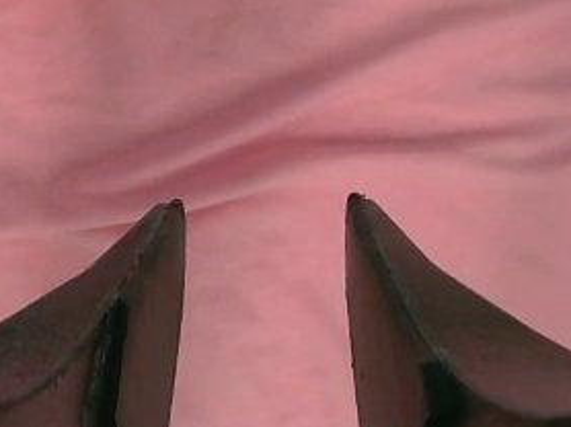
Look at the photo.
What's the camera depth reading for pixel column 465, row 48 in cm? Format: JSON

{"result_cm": 34.0}

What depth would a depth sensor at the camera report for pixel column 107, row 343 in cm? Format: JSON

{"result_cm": 8.6}

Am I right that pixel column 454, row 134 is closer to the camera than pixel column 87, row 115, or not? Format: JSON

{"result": false}

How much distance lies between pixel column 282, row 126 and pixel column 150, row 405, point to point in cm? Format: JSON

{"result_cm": 22.4}

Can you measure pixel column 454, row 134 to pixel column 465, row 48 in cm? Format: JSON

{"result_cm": 3.8}

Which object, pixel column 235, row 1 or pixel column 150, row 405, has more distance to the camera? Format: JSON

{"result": "pixel column 235, row 1"}

